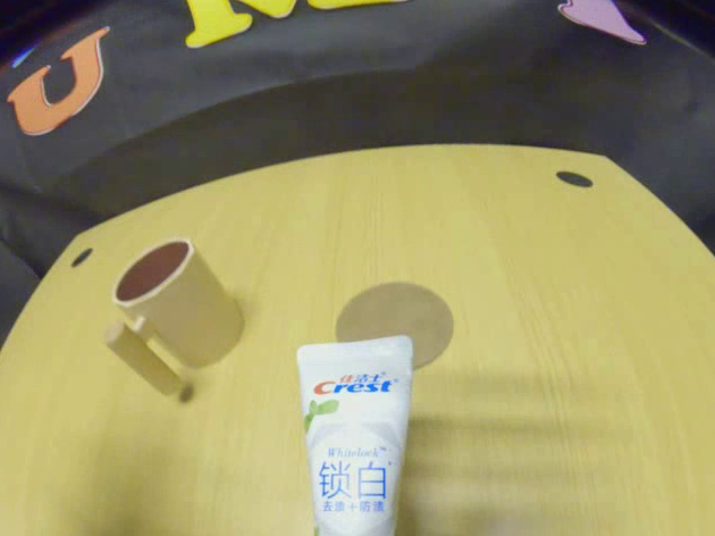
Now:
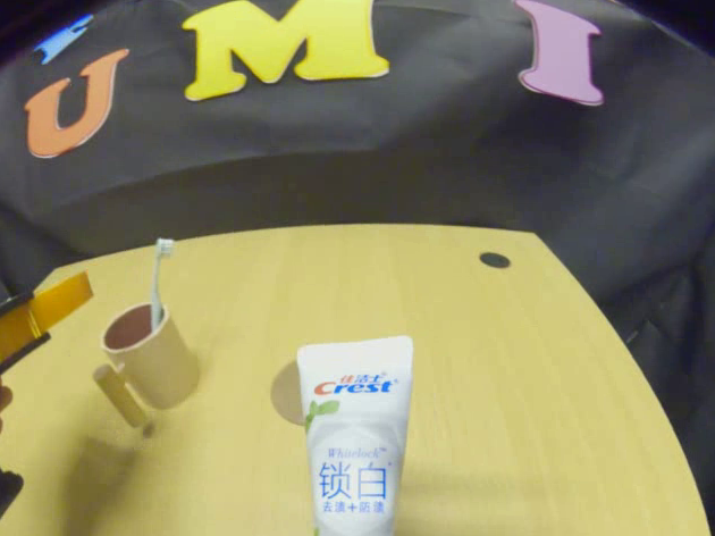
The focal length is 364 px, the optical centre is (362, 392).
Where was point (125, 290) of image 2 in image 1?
[144, 244]
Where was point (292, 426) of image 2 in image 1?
hidden
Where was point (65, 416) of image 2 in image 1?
[86, 402]
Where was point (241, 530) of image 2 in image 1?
out of view
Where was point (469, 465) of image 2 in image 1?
[628, 426]
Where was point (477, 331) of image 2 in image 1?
[593, 258]
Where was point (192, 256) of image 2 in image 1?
[226, 195]
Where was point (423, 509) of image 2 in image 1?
[586, 489]
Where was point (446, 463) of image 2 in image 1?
[603, 426]
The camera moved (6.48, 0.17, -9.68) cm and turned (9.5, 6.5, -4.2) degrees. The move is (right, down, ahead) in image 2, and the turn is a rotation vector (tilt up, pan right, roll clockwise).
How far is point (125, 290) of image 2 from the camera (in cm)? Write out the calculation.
Match in image 1: (144, 244)
Lens distortion: too large to triangulate
Depth ≈ 57.2 cm
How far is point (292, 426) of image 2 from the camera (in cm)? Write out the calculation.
Match in image 1: hidden, so can't triangulate
Depth ≈ 35.8 cm
